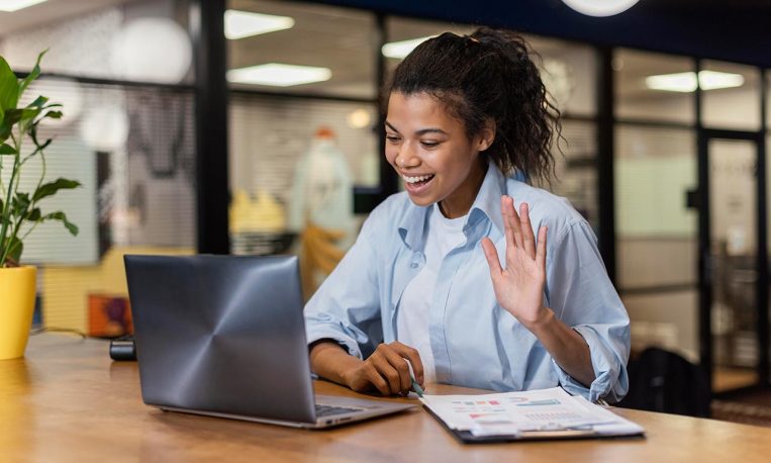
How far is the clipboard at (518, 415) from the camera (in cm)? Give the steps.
Edge pixels: (419, 396), (643, 433)
Actual size ≈ 32.5 cm
Apparent size = √((643 - 419)² + (433 - 396)²) = 227 px
Focal length ≈ 1000 px
Distance from the camera = focal length · actual size / apparent size = 1000 · 32.5 / 227 = 143.2 cm
